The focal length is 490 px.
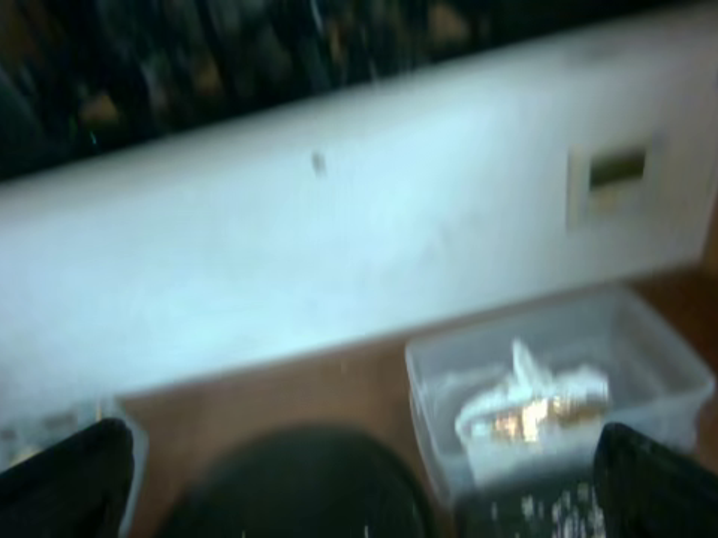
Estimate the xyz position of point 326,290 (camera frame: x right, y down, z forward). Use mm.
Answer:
(-49, 33, 745)

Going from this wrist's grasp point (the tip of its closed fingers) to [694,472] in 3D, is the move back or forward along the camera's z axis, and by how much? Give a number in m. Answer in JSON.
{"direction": "back", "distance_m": 0.025}

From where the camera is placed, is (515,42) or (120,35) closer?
(120,35)

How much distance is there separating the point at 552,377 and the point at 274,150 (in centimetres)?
49.7

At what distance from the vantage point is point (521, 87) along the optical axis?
61.7 cm

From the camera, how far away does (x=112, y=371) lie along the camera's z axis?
78.6 cm

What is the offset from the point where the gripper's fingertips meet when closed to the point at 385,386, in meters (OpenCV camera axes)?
(0.042, 0.153, 0.684)

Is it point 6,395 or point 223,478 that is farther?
point 6,395

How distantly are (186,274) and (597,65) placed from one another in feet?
2.047

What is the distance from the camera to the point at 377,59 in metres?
0.630

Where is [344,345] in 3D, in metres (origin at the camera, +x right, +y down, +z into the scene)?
(-0.023, 0.128, 0.808)

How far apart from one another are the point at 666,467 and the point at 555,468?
534mm

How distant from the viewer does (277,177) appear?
64.3cm

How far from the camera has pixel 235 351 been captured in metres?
0.791

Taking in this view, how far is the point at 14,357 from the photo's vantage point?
754mm

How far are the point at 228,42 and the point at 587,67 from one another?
456mm

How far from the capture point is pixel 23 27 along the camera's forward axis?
578 mm

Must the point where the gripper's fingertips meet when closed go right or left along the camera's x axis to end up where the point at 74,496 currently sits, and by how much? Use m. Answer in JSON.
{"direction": "left", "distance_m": 0.046}

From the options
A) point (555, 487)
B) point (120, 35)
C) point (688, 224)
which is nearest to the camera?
point (555, 487)

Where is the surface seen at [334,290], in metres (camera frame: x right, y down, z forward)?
(-0.038, 0.033, 0.747)

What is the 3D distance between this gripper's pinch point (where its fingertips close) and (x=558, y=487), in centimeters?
52.0

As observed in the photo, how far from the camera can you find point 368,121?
0.618 metres

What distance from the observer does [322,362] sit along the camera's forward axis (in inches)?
32.26

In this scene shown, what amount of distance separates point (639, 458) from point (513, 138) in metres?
0.632

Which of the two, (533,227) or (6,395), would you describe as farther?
(6,395)

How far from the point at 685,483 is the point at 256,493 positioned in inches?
26.98

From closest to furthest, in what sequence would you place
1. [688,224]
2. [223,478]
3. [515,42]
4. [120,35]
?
[120,35] → [515,42] → [223,478] → [688,224]
